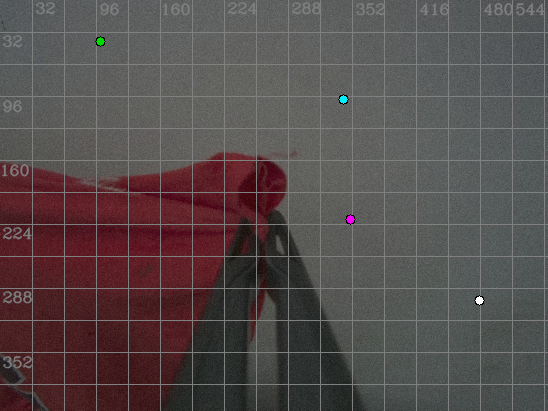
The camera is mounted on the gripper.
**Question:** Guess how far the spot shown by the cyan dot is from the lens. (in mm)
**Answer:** 342 millimetres.

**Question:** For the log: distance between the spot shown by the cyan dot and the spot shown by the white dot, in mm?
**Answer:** 342 millimetres.

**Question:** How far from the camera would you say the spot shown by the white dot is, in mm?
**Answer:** 403 millimetres.

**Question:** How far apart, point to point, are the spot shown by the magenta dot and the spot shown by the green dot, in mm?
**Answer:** 368 millimetres.

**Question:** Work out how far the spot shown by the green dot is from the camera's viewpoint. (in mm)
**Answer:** 308 millimetres.

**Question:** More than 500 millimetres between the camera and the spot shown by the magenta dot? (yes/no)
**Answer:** No.

